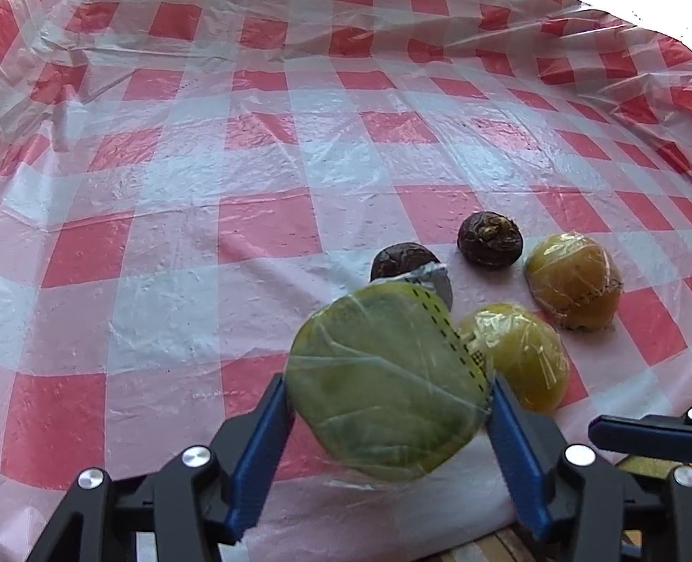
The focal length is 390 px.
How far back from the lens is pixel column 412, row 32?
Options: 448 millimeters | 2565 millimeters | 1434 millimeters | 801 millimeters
448 millimeters
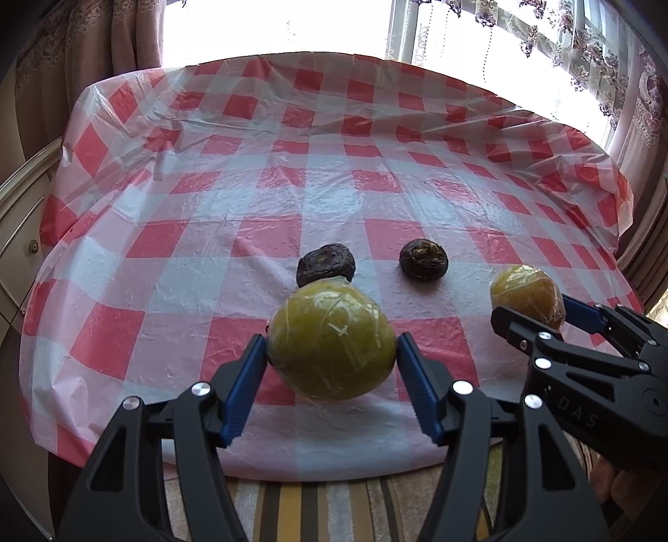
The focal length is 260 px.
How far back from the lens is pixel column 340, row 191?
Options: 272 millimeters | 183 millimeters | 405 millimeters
272 millimeters
